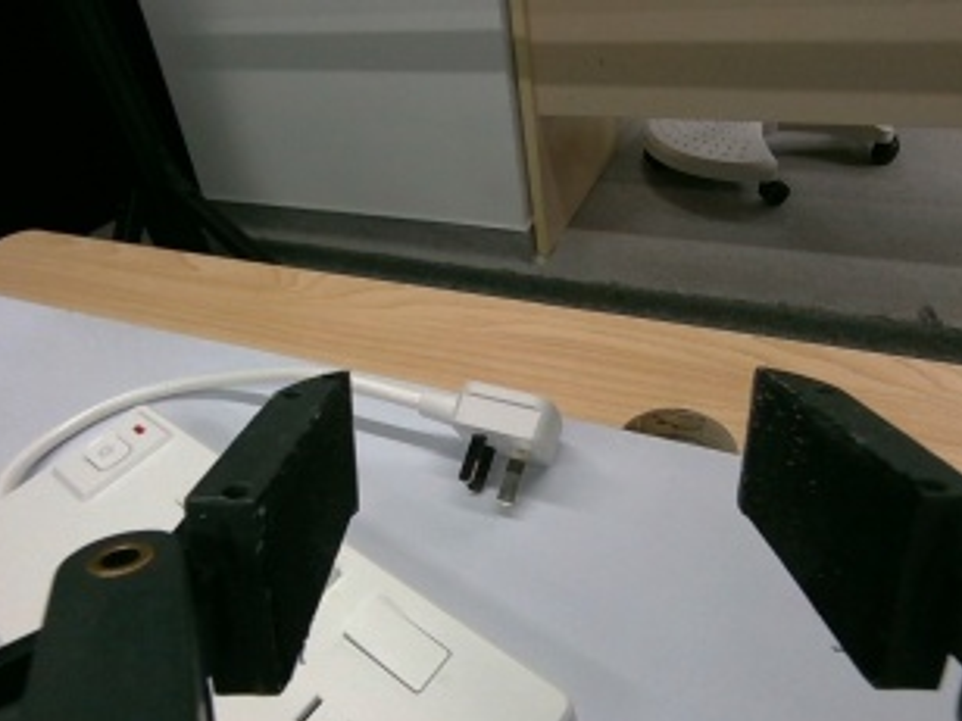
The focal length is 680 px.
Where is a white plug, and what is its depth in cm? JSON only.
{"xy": [510, 419], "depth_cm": 23.5}
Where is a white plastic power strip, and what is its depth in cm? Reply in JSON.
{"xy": [404, 681], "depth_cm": 17.7}
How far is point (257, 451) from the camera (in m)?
0.08
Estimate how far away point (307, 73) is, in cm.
145.4
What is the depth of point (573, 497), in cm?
24.8
